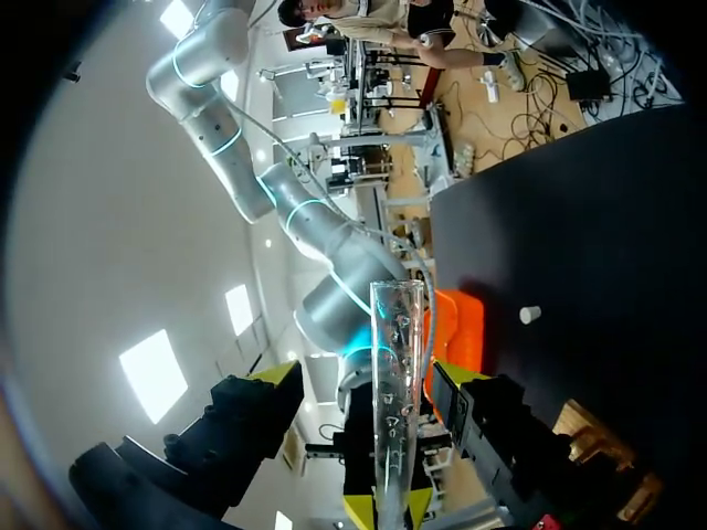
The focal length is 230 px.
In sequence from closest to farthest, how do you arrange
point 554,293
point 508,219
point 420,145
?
point 554,293, point 508,219, point 420,145

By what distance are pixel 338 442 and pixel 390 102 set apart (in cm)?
267.8

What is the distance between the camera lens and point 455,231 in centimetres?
49.5

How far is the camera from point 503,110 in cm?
96.5

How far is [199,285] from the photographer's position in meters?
2.054

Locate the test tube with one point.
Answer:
(392,410)

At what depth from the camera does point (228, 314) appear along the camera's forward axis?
2595mm

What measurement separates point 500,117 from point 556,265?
1385 millimetres

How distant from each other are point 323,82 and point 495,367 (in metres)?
5.763

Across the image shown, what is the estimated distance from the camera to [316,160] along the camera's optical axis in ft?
6.716

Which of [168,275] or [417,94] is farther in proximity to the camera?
[417,94]

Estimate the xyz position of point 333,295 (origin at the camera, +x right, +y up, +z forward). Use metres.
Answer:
(-0.047, -0.028, 0.342)

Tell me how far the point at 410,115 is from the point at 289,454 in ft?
18.369

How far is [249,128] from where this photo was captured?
3.186 metres

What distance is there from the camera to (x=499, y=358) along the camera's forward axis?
13.94 inches

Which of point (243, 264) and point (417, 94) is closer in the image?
point (417, 94)

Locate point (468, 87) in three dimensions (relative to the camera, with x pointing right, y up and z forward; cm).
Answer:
(76.3, 139.5, 118.3)

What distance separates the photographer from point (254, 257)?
3.509 metres

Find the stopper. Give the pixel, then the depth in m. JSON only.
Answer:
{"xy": [530, 315], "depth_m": 0.245}
